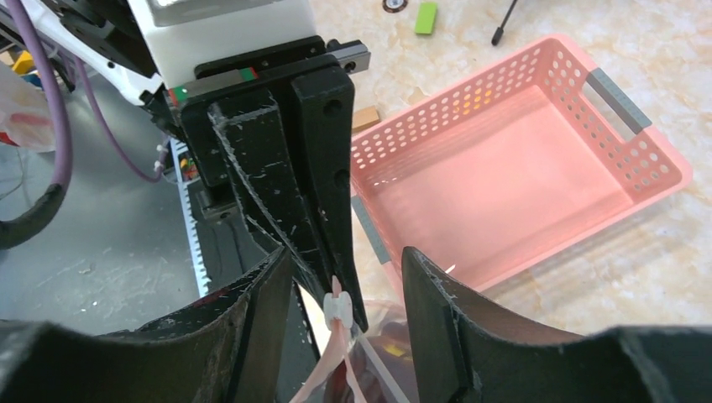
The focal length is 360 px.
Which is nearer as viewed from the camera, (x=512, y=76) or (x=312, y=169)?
(x=312, y=169)

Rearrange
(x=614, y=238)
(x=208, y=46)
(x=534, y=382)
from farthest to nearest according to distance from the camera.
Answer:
(x=614, y=238) → (x=208, y=46) → (x=534, y=382)

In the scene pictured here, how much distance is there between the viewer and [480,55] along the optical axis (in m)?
0.51

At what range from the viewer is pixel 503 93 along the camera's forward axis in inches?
18.00

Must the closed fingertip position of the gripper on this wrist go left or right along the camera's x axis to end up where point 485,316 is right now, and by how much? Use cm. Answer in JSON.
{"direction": "right", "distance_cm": 3.3}

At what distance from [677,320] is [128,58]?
0.53m

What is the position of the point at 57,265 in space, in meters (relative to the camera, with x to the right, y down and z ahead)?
(-0.453, 0.093, 0.544)

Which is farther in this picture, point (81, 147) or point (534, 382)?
point (81, 147)

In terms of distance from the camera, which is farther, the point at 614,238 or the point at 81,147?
the point at 81,147

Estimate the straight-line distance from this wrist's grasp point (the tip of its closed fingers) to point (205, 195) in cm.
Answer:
8.5

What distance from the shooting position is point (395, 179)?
476 millimetres

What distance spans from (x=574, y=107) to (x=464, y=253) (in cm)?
21.6

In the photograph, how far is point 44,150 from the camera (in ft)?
2.02

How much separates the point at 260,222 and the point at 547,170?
38.4 cm

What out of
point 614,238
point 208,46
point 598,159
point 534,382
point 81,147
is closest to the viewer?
point 534,382

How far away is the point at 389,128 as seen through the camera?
1.383ft

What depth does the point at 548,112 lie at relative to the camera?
45.9cm

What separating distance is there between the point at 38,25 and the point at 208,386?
43.9 centimetres

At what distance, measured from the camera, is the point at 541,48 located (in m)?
0.41

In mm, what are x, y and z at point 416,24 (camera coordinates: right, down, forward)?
(89, -264, 531)

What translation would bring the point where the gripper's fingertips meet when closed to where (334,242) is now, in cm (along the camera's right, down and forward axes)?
(-0.6, -0.4, 1.0)

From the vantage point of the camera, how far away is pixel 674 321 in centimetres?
36.5

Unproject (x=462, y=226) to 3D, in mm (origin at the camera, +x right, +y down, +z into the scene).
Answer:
(128, 27, 438)

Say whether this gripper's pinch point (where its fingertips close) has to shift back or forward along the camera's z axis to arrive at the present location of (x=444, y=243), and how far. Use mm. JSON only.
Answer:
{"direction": "forward", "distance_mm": 288}

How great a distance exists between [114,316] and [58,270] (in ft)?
0.44

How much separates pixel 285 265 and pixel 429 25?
50.2 cm

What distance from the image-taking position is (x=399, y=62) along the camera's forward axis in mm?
533
